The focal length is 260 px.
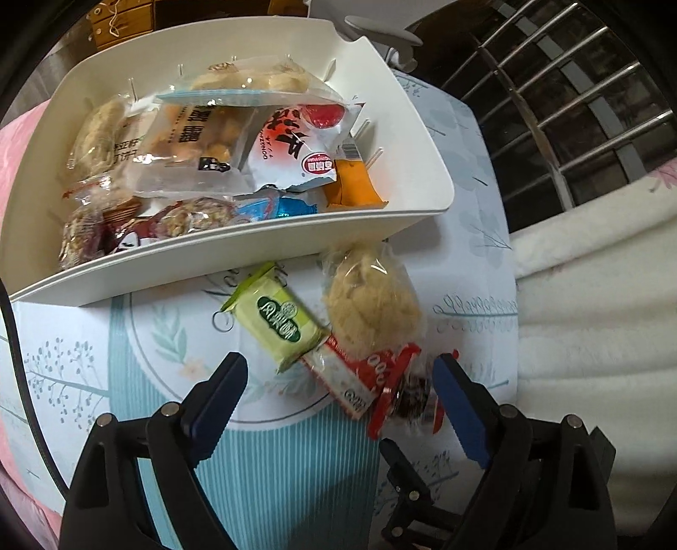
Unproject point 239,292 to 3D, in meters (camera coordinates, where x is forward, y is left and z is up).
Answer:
(0.170, 0.066, -0.004)

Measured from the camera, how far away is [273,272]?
0.184 meters

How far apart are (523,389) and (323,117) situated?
0.393 meters

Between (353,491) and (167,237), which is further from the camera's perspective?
(353,491)

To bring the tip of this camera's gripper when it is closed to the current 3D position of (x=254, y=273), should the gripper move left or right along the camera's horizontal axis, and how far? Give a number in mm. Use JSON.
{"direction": "left", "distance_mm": 57}

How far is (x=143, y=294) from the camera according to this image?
159mm

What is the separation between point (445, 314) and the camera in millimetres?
240

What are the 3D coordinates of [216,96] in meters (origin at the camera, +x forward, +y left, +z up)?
(0.129, 0.082, 0.130)

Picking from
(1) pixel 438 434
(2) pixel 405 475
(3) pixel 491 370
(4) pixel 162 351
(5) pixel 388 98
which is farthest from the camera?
(3) pixel 491 370

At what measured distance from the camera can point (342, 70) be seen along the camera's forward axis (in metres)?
0.218

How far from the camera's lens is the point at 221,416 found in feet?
0.263

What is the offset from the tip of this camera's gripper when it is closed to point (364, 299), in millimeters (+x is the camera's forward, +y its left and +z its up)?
(41, -19, 26)

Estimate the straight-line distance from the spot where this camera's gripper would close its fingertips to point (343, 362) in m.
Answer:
0.056

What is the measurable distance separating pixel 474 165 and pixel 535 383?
320 millimetres

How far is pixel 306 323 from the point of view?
17.9 centimetres

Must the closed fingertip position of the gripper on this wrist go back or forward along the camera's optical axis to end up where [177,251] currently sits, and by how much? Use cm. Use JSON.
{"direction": "back", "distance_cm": 2.7}

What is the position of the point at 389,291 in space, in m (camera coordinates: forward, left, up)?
(0.173, -0.035, -0.003)

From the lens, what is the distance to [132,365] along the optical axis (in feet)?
0.478

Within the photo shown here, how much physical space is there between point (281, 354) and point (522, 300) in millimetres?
371

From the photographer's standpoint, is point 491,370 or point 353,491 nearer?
point 353,491

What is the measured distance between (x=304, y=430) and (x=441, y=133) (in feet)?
1.270

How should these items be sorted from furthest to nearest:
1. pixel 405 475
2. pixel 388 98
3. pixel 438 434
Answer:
pixel 438 434, pixel 388 98, pixel 405 475

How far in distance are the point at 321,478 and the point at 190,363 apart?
140 mm

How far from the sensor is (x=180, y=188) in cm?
15.2

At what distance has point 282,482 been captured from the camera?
0.538 ft

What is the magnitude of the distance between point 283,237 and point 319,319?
0.277 ft
